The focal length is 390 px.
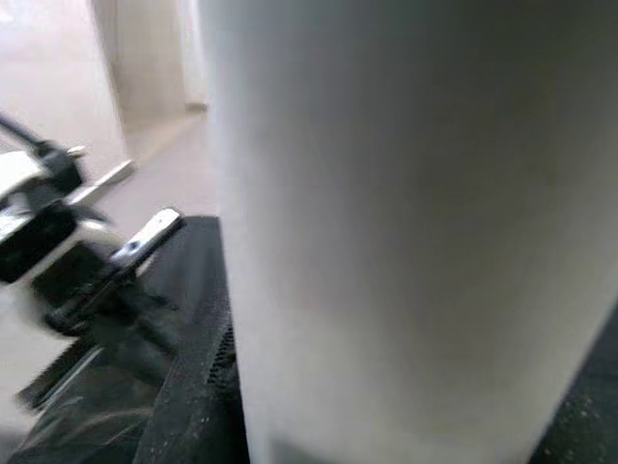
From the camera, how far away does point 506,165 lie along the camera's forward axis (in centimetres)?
4.1

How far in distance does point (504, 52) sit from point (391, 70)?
0.010 metres

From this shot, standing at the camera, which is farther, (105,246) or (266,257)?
(105,246)

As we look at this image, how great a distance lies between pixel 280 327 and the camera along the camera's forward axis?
56 millimetres

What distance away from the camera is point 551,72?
37 mm

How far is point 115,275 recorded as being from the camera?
0.654ft

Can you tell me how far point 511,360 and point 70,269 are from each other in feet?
0.654

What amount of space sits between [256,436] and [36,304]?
0.175 meters

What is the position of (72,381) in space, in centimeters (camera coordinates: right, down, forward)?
(-13.0, 8.6, 21.9)

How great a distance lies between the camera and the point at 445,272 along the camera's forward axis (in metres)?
0.046

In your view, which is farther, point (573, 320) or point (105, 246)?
point (105, 246)

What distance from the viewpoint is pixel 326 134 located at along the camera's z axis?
4.2cm

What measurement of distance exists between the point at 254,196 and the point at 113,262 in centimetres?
17.9

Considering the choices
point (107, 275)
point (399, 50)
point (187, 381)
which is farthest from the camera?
point (107, 275)

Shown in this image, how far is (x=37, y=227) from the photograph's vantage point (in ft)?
0.585

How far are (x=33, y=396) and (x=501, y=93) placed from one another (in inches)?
10.37

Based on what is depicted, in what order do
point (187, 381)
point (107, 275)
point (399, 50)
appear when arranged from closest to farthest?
1. point (399, 50)
2. point (187, 381)
3. point (107, 275)

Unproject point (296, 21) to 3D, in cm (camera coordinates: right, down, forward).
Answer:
(-0.1, -2.0, 3.8)

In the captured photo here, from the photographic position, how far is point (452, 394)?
0.183 feet

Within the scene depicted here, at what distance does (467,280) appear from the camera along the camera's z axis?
0.154 ft

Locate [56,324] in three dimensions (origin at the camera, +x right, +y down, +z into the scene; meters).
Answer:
(-0.123, 0.047, 0.192)

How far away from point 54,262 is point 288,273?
18.1 cm

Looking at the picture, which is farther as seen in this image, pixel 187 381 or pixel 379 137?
pixel 187 381
